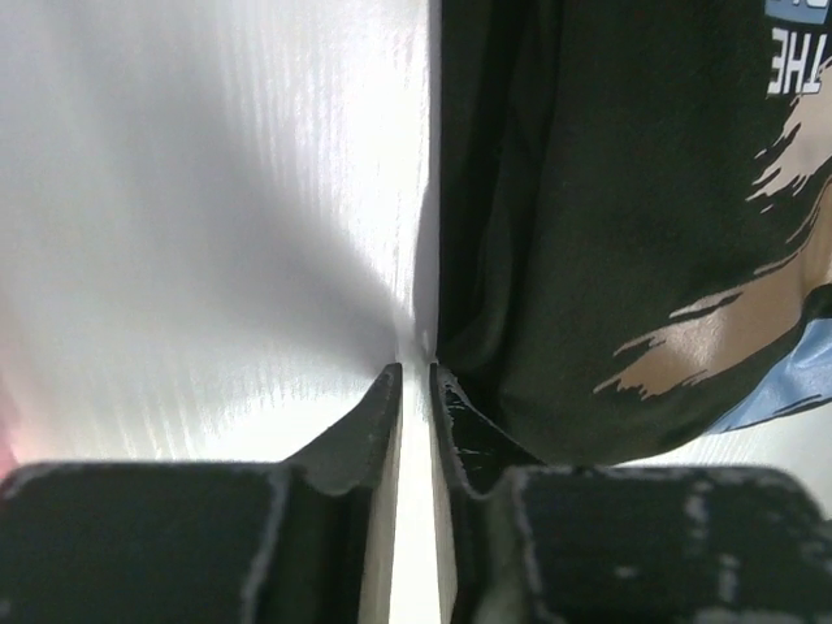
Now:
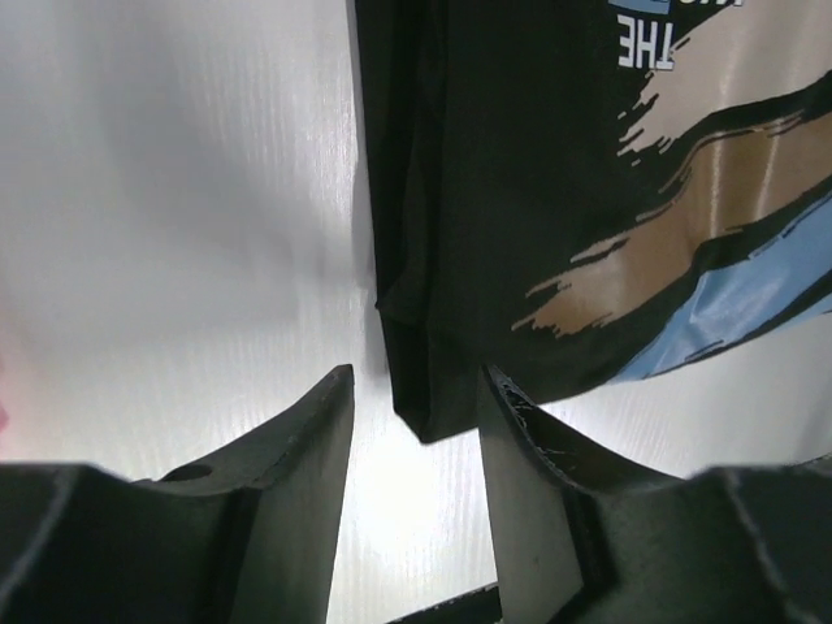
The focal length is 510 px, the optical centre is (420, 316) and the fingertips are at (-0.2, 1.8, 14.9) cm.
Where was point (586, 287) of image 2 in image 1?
[682, 344]
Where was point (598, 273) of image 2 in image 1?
[698, 329]
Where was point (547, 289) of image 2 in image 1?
[638, 346]
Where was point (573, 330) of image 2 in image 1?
[661, 390]
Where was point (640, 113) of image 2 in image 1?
[780, 150]
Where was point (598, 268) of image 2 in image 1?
[699, 324]
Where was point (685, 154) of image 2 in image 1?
[817, 192]
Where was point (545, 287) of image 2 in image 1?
[636, 345]
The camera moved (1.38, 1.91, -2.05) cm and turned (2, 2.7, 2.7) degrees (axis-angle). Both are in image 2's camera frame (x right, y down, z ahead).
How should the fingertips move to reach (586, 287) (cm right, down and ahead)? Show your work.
Same point in image 1: (682, 344)
Lens distortion: small
Without the rotation = (682, 344) rotated by (-2, -2.7, -2.7) degrees = (654, 349)
Disparity in x = 654 - 586 = 68 px
Pixels from centre = 654 - 420 = 234 px
Depth = (focal length · move right - pixels from centre · move ahead) / disparity = (510 · 1.38 - 234 · (-2.05)) / 68 = (703.8 - (-479.7)) / 68 = 1183.5 / 68 = 17.4 cm
Right of the camera = (x - centre x) · depth / focal length = (586 - 420) · 17.4 / 510 = 5.7 cm
Down from the camera = (y - centre y) · depth / focal length = (287 - 316) · 17.4 / 510 = -1.0 cm
Offset = (right, down, depth) - fingertips = (5.7, -1.0, 17.4) - (-0.2, 1.8, 14.9) = (5.9, -2.8, 2.5) cm
Would closing now pinch that exact spot? no
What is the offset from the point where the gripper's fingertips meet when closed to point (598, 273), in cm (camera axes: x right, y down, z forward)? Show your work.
Same point in image 1: (698, 329)
Lens distortion: small
Without the rotation = (698, 329) rotated by (-2, -2.7, -2.7) degrees = (669, 334)
Disparity in x = 669 - 598 = 71 px
Pixels from centre = 669 - 420 = 249 px
Depth = (focal length · move right - pixels from centre · move ahead) / disparity = (510 · 1.38 - 249 · (-2.05)) / 71 = (703.8 - (-510.45)) / 71 = 1214.25 / 71 = 17.1 cm
Right of the camera = (x - centre x) · depth / focal length = (598 - 420) · 17.1 / 510 = 6.0 cm
Down from the camera = (y - centre y) · depth / focal length = (273 - 316) · 17.1 / 510 = -1.4 cm
Offset = (right, down, depth) - fingertips = (6.0, -1.4, 17.1) - (-0.2, 1.8, 14.9) = (6.2, -3.2, 2.2) cm
Would closing now pinch that exact spot? no
